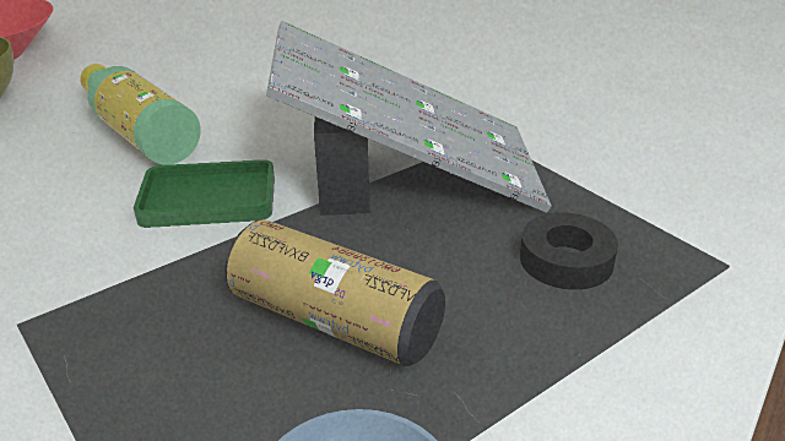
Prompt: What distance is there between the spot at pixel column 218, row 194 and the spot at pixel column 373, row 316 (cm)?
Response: 23.5 centimetres

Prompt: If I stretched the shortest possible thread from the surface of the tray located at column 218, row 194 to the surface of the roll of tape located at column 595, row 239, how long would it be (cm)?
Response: 19.4 centimetres

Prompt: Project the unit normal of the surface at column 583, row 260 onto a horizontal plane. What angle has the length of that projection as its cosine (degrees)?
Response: 89°

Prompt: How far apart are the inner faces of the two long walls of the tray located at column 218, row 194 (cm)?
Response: 6.4 centimetres

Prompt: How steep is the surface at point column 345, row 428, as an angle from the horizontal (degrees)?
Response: 54°

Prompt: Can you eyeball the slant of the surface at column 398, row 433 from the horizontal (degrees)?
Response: 55°

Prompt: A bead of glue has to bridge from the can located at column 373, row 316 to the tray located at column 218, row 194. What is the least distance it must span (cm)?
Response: 6.8 centimetres

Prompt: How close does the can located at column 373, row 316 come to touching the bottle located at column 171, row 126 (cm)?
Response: 18.5 centimetres

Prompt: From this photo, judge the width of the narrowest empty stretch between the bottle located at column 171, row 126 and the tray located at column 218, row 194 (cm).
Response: 1.6 centimetres

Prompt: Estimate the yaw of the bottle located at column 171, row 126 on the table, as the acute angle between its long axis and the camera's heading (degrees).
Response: 40°

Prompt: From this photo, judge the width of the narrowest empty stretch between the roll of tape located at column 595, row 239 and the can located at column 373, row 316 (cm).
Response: 8.4 centimetres

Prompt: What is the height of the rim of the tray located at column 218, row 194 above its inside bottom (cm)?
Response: 1.0 centimetres

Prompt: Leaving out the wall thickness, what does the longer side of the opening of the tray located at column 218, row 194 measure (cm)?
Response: 9.6 centimetres

